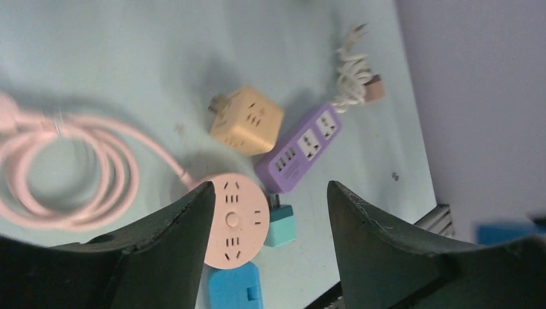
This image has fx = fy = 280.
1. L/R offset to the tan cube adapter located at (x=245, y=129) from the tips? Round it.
Left by 3 centimetres.
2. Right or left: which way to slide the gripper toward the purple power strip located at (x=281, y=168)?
Right.
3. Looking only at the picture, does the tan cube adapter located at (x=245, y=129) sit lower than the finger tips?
No.
